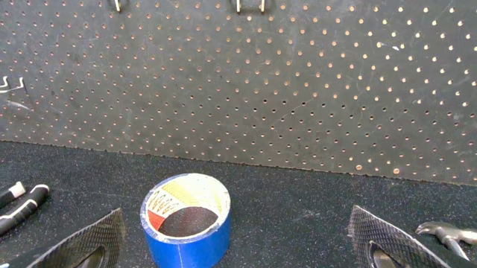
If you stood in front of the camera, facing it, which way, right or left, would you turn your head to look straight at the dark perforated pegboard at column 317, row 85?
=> left
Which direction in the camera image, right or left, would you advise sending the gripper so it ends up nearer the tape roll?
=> left
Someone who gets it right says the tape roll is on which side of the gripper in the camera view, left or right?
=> left
